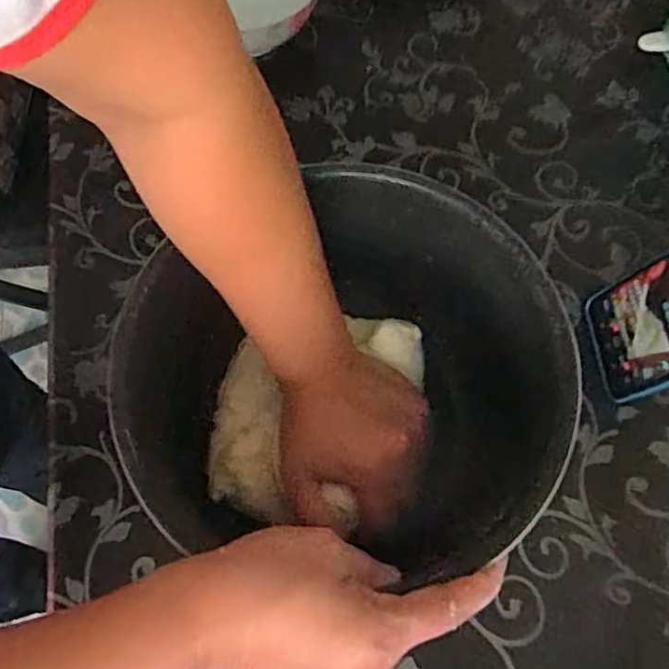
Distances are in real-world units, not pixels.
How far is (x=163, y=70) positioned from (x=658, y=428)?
16.64 inches

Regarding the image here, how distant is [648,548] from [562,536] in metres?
0.060

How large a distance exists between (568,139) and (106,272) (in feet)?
1.361

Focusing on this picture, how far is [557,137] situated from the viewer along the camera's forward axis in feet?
1.905

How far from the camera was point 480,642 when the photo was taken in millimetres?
423

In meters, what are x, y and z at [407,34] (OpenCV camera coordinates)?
(0.068, -0.286, 0.615)

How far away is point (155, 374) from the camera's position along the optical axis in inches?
18.38

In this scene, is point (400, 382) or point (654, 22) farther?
point (654, 22)

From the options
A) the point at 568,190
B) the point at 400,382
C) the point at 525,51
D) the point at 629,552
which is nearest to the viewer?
the point at 400,382

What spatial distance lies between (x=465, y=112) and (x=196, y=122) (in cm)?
40.1

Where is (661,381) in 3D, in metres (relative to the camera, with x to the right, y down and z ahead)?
(0.218, 0.031, 0.446)

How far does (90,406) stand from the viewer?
18.45 inches

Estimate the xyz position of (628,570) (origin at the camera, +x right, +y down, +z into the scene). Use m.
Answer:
(0.196, 0.158, 0.448)

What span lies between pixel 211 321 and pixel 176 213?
0.185m

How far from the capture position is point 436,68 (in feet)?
1.975

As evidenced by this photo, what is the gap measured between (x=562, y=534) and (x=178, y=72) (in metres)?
0.382

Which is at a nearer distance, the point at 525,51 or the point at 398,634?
the point at 398,634

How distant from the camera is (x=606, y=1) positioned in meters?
0.644

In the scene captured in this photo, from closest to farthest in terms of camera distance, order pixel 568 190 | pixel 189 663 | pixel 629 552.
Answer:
pixel 189 663, pixel 629 552, pixel 568 190

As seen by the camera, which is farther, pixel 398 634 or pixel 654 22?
pixel 654 22

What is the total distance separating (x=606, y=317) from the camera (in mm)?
484

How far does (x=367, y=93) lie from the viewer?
0.588 meters

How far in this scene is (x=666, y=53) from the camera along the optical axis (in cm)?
60.6
